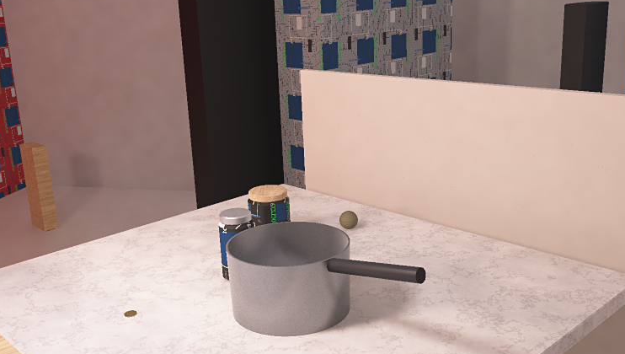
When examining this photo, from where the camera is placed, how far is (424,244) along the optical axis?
4.503ft

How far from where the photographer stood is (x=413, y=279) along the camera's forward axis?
0.898m

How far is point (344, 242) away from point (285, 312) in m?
0.170

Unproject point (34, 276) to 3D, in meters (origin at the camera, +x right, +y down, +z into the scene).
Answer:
(-0.530, 0.190, 1.289)

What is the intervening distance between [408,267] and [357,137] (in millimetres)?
843

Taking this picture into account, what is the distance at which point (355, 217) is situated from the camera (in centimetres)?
145.8

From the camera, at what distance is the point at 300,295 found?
1013mm

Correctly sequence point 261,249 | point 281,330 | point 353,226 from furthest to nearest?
point 353,226 → point 261,249 → point 281,330

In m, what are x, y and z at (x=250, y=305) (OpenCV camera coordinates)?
(-0.095, 0.196, 1.037)

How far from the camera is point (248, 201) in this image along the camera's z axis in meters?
1.396

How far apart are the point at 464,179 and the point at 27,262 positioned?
940 mm

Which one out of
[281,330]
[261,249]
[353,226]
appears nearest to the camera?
[281,330]

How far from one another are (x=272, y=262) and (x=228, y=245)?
12.5cm

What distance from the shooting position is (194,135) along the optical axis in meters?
2.704

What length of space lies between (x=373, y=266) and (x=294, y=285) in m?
0.129

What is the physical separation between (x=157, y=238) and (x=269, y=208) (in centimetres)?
27.5

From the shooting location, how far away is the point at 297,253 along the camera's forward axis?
3.937 feet

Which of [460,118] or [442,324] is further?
[460,118]

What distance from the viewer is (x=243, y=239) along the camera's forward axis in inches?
45.33

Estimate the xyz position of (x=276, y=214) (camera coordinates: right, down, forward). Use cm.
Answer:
(-7.2, 7.6, 137.6)

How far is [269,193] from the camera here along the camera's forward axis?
1380 millimetres
